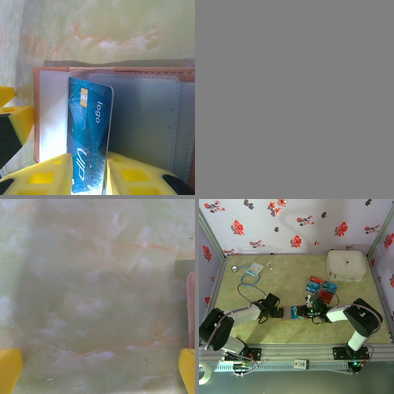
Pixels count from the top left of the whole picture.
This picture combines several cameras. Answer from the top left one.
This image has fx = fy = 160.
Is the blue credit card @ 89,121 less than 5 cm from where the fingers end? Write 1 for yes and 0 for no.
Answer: 1
